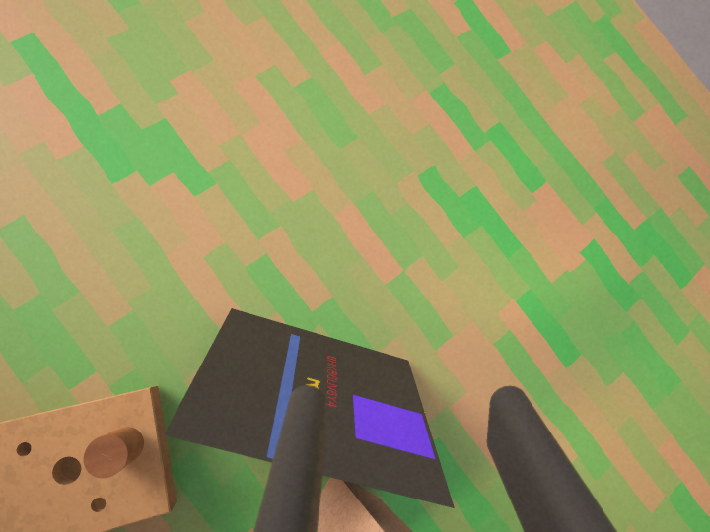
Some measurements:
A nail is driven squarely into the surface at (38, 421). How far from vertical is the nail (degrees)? 0
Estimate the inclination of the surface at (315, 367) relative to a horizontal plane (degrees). 59
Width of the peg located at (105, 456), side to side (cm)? 1.3
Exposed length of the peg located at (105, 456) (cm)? 2.5
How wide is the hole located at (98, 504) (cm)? 0.5
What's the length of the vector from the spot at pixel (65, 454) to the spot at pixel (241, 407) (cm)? 7.9
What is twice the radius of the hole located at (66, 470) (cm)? 0.9
